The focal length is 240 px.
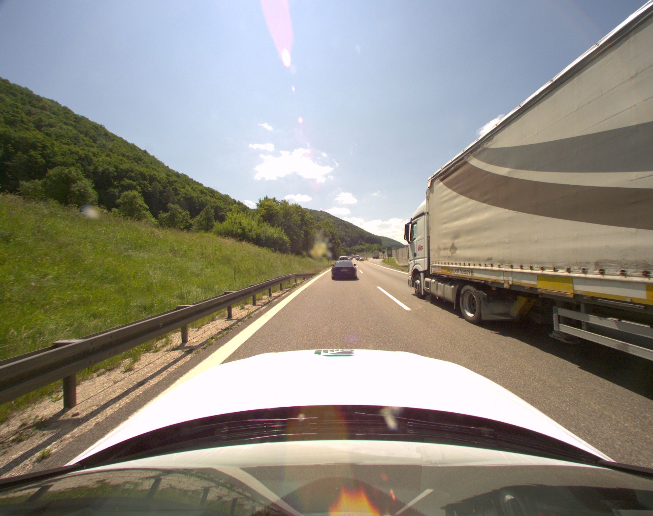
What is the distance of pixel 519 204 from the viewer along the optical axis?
13.6 ft

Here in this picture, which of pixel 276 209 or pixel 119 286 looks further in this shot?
pixel 276 209

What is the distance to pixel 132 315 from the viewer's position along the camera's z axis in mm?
5765

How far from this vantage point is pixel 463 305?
607 cm

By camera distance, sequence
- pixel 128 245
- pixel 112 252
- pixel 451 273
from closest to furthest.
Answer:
pixel 451 273 < pixel 112 252 < pixel 128 245

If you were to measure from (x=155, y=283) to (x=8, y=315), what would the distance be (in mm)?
4257

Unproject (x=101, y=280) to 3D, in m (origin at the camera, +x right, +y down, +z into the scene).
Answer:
(-6.76, 0.68, 7.20)

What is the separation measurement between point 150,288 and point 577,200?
35.4ft

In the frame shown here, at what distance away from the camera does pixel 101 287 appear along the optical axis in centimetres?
681

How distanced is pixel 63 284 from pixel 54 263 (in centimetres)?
85

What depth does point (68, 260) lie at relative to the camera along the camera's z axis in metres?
7.11

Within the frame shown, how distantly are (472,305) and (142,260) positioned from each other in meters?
11.7

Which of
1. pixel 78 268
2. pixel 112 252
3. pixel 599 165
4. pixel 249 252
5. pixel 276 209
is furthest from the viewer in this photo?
pixel 276 209

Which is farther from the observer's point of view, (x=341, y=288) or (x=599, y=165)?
(x=341, y=288)

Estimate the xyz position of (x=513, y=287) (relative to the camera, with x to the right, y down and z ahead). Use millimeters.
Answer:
(3252, 539, 4360)

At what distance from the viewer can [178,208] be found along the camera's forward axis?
2994 inches

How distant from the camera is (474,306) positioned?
5.66 m

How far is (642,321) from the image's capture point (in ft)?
9.83

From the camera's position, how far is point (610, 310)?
3355 millimetres

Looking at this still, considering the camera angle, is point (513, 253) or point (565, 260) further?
point (513, 253)

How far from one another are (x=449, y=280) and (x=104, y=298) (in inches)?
375

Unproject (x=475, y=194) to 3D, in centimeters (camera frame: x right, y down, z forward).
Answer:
(318, -135, 536)

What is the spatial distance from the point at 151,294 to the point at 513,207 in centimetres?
980
